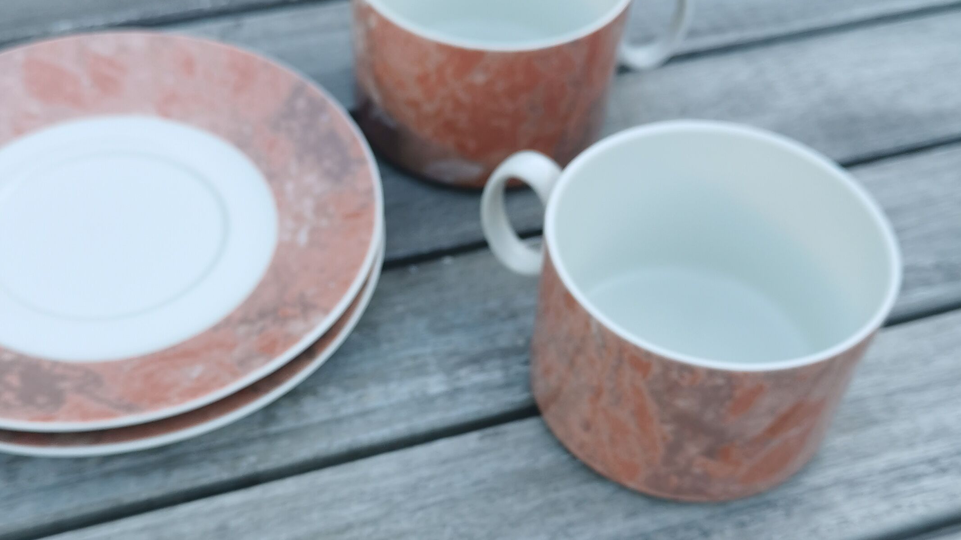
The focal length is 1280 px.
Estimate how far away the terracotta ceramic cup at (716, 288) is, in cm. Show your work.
Endpoints: (491, 246), (899, 249)
Real size ≈ 10.5 cm
Size in pixels = √((899 − 491)² + (249 − 246)²) = 408 px
Depth = focal length × real size ÷ size in pixels = 1280 × 10.5 ÷ 408 = 32.9 cm
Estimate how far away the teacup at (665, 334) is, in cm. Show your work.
Endpoints: (494, 256), (901, 259)
Real size ≈ 10.5 cm
Size in pixels = √((901 − 494)² + (259 − 256)²) = 407 px
Depth = focal length × real size ÷ size in pixels = 1280 × 10.5 ÷ 407 = 33.0 cm
